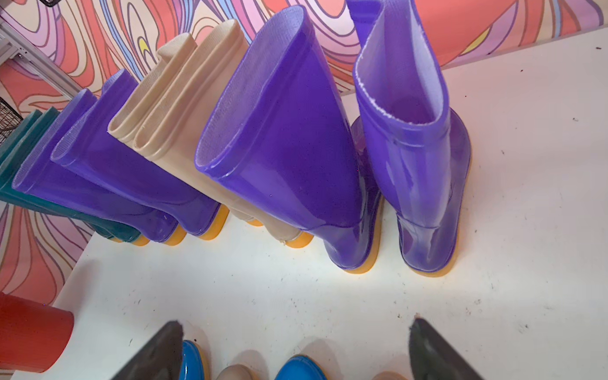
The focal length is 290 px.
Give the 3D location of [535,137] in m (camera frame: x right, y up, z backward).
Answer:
(0.296, 0.064, -0.378)

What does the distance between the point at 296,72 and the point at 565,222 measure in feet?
1.07

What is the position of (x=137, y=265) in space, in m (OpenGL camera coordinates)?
(-0.347, -0.144, -0.612)

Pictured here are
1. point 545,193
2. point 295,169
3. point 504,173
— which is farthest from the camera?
point 504,173

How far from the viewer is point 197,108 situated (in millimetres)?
284

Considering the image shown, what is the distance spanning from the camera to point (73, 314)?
2.057 ft

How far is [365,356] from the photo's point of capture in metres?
0.35

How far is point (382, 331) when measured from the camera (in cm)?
35.1

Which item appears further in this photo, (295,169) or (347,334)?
(347,334)

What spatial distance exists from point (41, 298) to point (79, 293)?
0.16 m

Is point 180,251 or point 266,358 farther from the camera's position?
point 180,251

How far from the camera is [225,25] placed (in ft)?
1.03

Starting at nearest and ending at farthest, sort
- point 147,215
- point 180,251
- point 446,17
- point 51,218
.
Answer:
point 446,17 < point 147,215 < point 180,251 < point 51,218

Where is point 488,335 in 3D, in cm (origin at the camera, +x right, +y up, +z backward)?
(18.4, -13.4, -30.8)

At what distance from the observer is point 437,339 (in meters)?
0.09

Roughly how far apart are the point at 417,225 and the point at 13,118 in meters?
0.79

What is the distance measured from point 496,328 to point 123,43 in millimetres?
829

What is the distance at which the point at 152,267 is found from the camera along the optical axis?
1.932 feet

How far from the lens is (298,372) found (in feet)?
1.07

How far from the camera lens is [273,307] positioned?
0.43 m

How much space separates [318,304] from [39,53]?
0.88m

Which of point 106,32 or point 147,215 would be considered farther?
point 106,32

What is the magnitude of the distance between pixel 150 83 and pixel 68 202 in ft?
0.75
